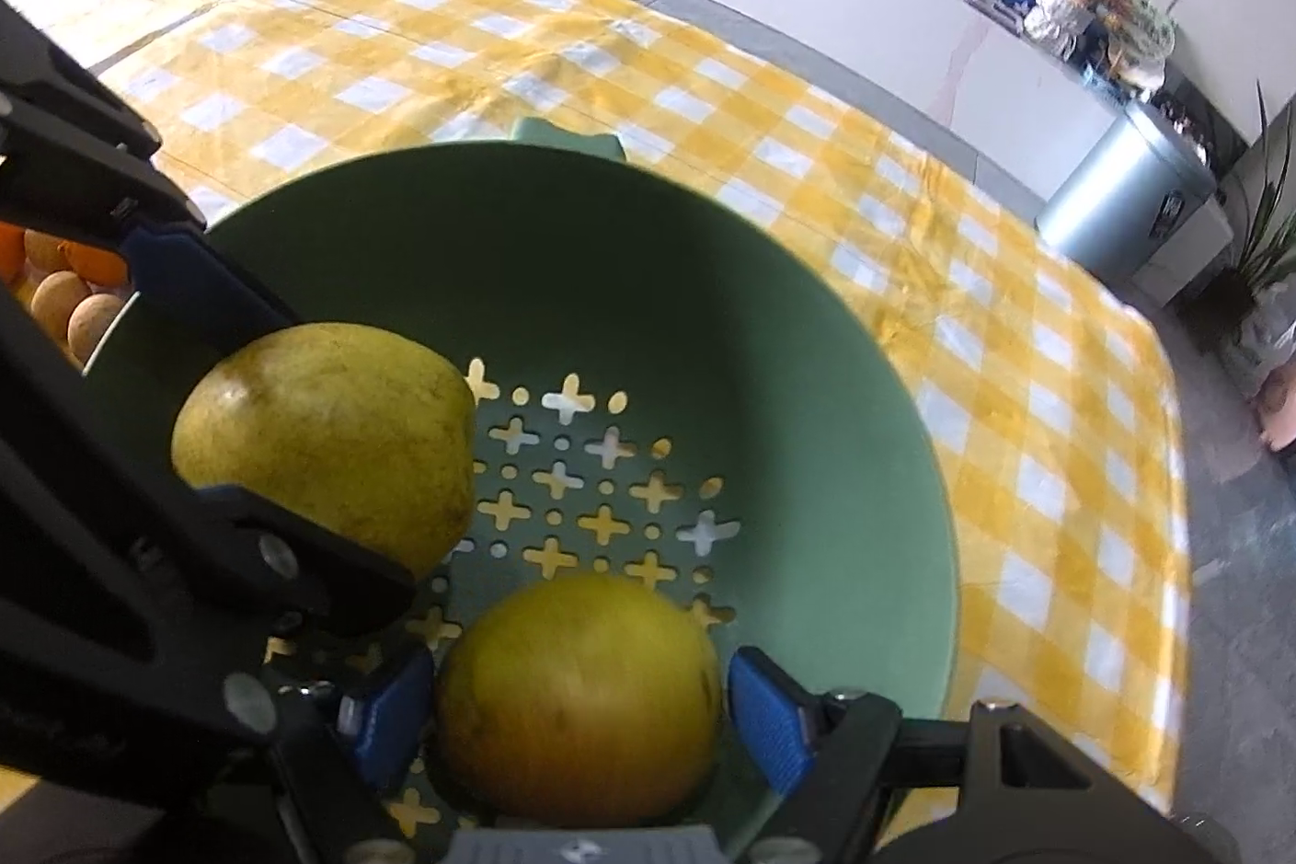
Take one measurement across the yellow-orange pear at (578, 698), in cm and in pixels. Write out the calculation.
Physical span ~ 5.6 cm
Endpoints: (435, 698), (722, 698)
Span in pixels = 722 - 435 = 287 px
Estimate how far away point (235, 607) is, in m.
0.074
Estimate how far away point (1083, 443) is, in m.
0.293
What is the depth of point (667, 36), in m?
0.372
